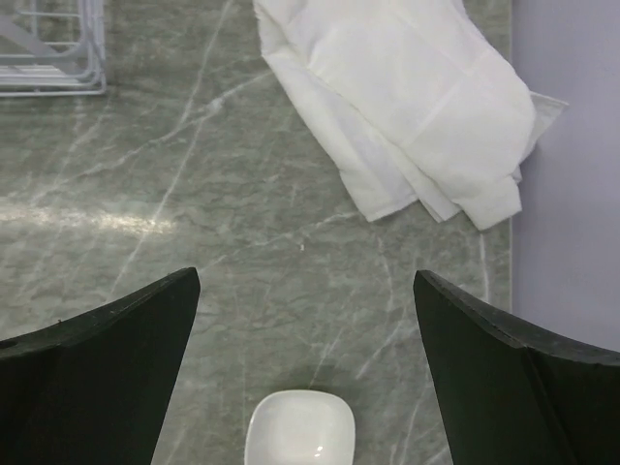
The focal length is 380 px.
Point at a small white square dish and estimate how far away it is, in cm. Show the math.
Position in the image: (298, 428)
Endpoints: (248, 427), (355, 427)
Size in pixels = 355 - 248 = 107 px
True size ≈ 10.4 cm
Depth = focal length · true size / size in pixels = 380 · 10.4 / 107 = 36.9 cm
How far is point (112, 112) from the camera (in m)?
0.404
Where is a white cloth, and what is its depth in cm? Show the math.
Position in the image: (407, 107)
Endpoints: (299, 115), (559, 115)
Size in pixels = 559 - 299 = 260 px
True size ≈ 31.3 cm
Depth = focal length · true size / size in pixels = 380 · 31.3 / 260 = 45.7 cm
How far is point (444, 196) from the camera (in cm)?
45.1
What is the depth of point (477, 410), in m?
0.091
